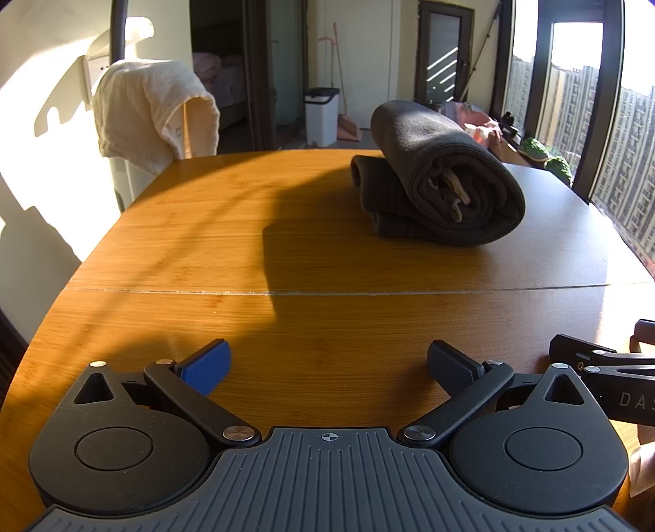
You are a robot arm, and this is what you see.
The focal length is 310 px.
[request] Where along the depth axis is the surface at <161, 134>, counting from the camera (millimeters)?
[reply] 339 mm or so.
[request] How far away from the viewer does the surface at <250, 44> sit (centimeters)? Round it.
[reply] Estimated at 126 cm.
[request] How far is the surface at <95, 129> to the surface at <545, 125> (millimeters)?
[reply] The distance is about 2119 mm.
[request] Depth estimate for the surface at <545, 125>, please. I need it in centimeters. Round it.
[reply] The surface at <545, 125> sits about 139 cm away.
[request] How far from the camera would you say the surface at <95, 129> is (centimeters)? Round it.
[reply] It's roughly 34 cm from the lens.
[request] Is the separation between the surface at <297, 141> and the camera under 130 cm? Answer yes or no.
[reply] no
